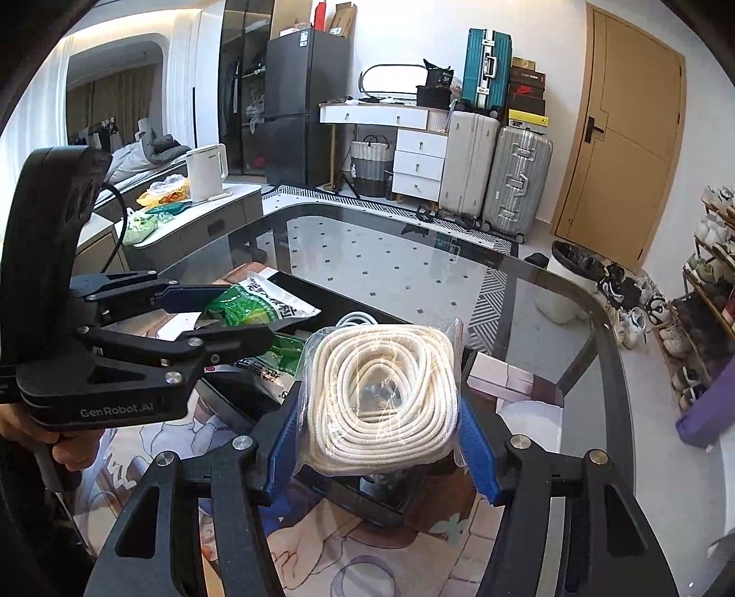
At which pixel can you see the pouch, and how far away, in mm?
(257, 309), 158 mm

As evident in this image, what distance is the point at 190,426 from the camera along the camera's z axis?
0.604 ft

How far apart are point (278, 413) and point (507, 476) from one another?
0.254 ft

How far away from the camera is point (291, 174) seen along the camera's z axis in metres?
2.074

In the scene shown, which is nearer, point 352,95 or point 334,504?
point 334,504

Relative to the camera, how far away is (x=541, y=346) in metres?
0.305

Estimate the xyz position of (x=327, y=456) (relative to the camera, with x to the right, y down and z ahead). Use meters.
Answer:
(-0.019, 0.050, 0.093)

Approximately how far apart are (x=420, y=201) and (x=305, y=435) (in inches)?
78.48

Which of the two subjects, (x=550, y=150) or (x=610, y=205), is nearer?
(x=550, y=150)

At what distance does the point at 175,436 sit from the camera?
17.4 centimetres

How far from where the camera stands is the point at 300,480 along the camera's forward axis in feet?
0.543

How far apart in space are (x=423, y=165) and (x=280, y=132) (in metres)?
1.260

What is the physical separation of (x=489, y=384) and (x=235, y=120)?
308.1 centimetres

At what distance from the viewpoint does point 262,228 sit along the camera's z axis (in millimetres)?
507

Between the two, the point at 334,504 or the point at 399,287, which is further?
the point at 399,287

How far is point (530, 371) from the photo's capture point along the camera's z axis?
270 mm

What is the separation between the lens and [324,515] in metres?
0.153

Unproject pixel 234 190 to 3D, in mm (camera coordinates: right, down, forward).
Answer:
(-617, -538, 983)
